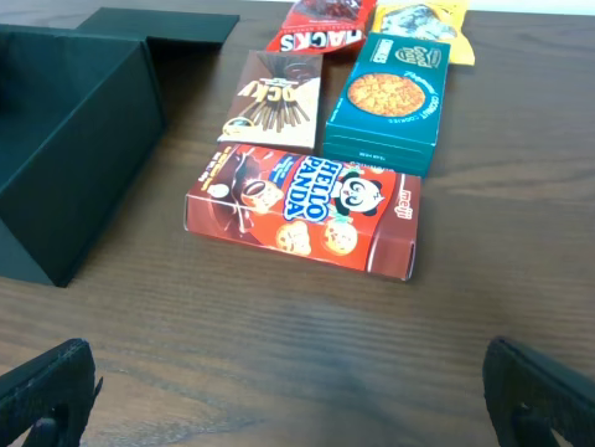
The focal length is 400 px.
The direct distance between the container at pixel (26, 137) and the Hello Panda box at pixel (305, 212) works out to 284 millimetres.
Between the container at pixel (26, 137) and point (325, 369), the one that lies farther from the camera is the container at pixel (26, 137).
The estimated distance from point (570, 278) to point (502, 198) is 74 millimetres.
The distance between the camera and point (63, 178) comes out to 233 millimetres.
Between point (520, 142) and point (325, 369), the distance is 264 millimetres.
The estimated distance from point (63, 178) to point (335, 77) is 281 millimetres.
Of the Hello Panda box at pixel (305, 212) and point (502, 198), the one in front from the camera's view is the Hello Panda box at pixel (305, 212).
